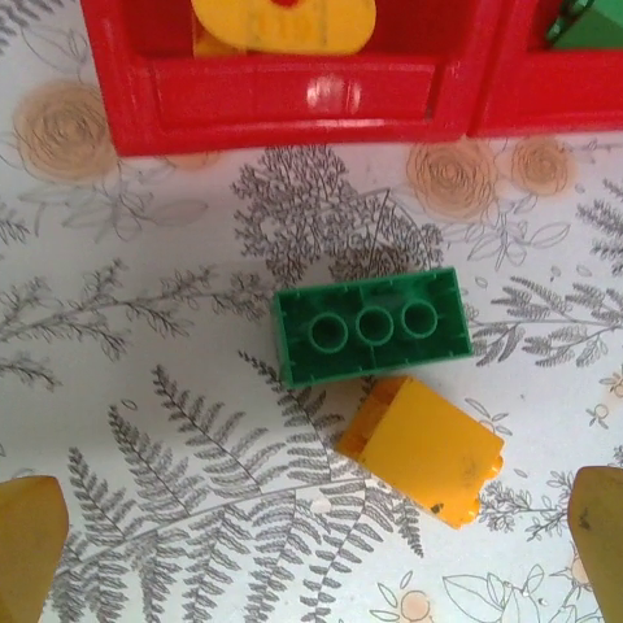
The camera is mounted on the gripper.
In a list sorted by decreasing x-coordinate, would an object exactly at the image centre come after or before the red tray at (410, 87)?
after

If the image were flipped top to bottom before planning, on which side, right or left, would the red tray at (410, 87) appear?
right

